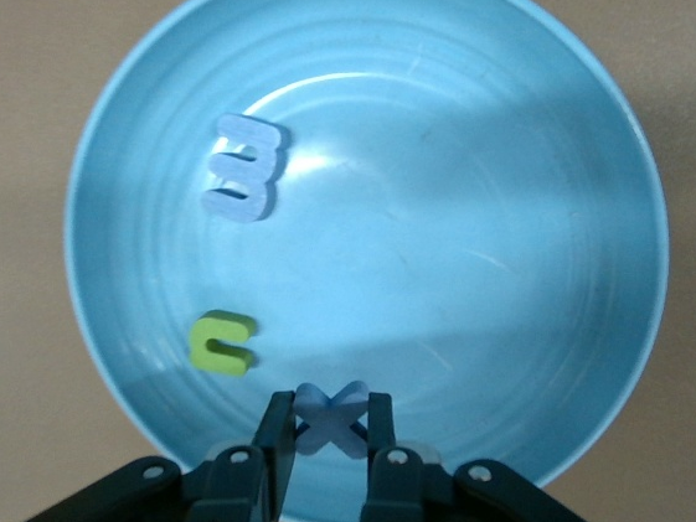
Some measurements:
d(the spot at pixel x=156, y=411, the blue plate @ x=480, y=202) - 0.15 meters
the spot at pixel x=656, y=372 distance from the spot at pixel x=527, y=63 - 0.13 meters
distant one of the spot at pixel x=156, y=411, the spot at pixel x=370, y=35 - The spot at pixel x=156, y=411
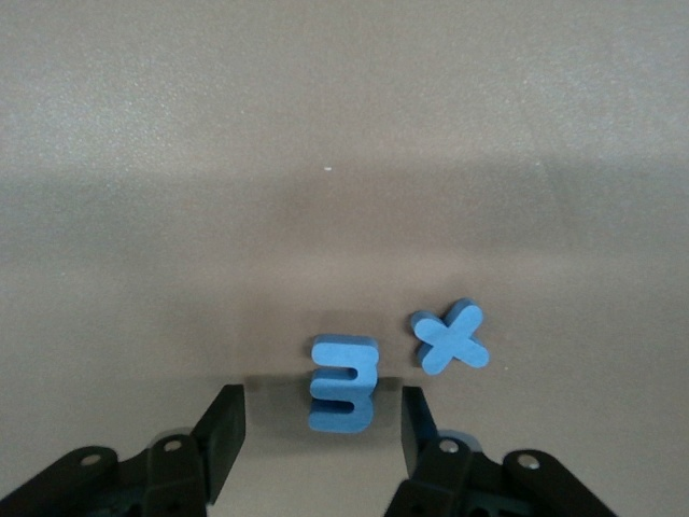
d(the blue E-shaped letter @ x=342, y=382, the spot at pixel x=293, y=93) - 0.10 meters
the spot at pixel x=173, y=29 distance from the spot at pixel x=143, y=122 - 0.03 meters
distant one of the blue E-shaped letter @ x=342, y=382, the spot at pixel x=373, y=26 - The blue E-shaped letter @ x=342, y=382
